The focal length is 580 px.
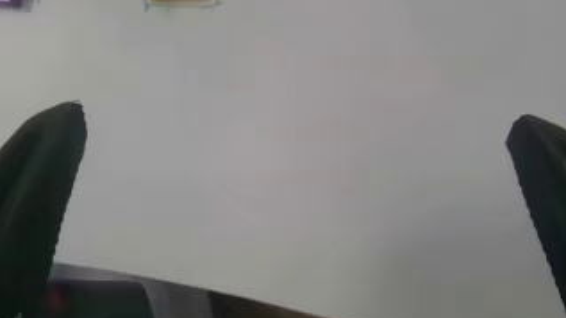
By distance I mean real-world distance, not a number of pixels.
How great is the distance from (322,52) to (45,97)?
0.563 feet

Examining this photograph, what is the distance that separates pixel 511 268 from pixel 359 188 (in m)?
0.106

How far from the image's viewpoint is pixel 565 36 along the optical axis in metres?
0.357

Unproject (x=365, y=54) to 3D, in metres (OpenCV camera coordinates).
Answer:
(0.049, -0.063, 0.354)

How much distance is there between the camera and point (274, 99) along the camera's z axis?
354 mm

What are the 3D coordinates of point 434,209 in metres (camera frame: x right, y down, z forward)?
(0.092, 0.031, 0.360)

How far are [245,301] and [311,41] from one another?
0.556 feet

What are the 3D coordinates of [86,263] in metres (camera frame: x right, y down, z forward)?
(-0.122, 0.065, 0.355)

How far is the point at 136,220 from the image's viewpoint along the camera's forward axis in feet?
1.162

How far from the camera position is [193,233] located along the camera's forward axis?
0.356 meters

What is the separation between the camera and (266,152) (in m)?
0.355

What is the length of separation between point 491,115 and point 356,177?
0.296 ft

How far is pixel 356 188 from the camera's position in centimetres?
35.8

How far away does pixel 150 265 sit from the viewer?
35.6 centimetres

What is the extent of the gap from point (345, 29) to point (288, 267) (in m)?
0.149

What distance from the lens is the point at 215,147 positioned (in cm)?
35.4

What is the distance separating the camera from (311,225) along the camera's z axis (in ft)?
1.175

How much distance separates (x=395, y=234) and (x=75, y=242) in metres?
0.197
